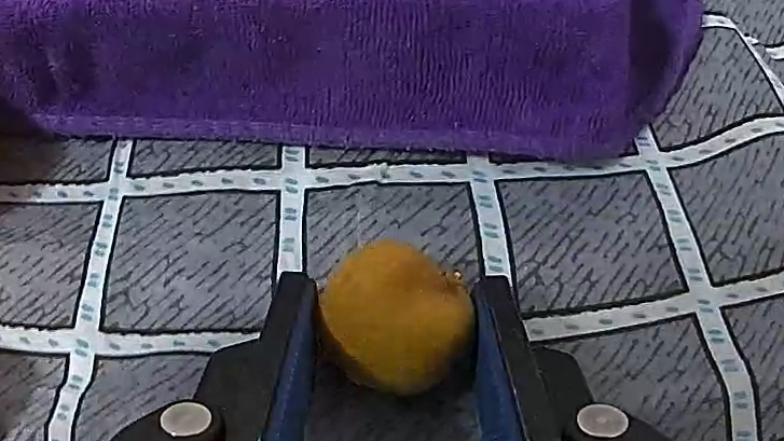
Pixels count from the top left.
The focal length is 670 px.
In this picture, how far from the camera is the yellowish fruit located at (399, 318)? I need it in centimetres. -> About 10.4 centimetres.
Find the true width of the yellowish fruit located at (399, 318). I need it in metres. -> 0.025 metres
